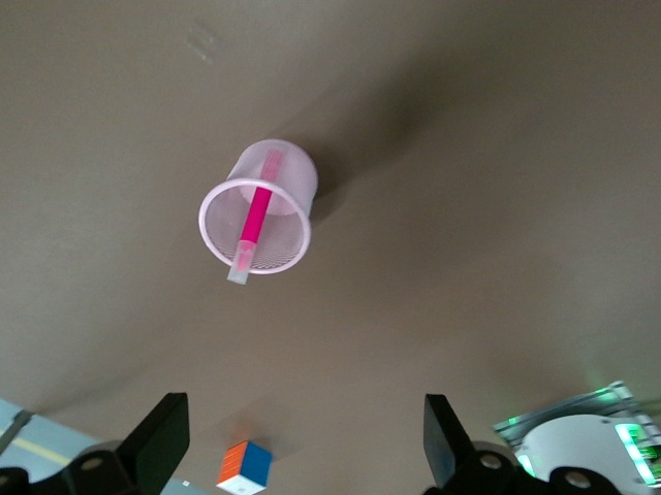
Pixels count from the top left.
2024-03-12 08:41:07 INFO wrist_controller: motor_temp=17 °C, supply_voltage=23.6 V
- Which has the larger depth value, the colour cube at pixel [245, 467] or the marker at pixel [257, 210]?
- the colour cube
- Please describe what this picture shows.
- The picture shows a pale pink cup with a pink marker inside it on a plain, dull surface, with a multicoloured cube, a white device with green lights and two dark gripper fingers near the lower edge.
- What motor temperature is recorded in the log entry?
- The recorded motor temperature is 17 °C.
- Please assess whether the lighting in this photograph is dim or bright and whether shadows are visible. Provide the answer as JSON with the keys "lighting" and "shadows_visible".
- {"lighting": "dim", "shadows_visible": true}
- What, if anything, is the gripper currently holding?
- Nothing
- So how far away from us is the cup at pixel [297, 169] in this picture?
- about 0.340 meters
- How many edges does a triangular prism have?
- Nine edges
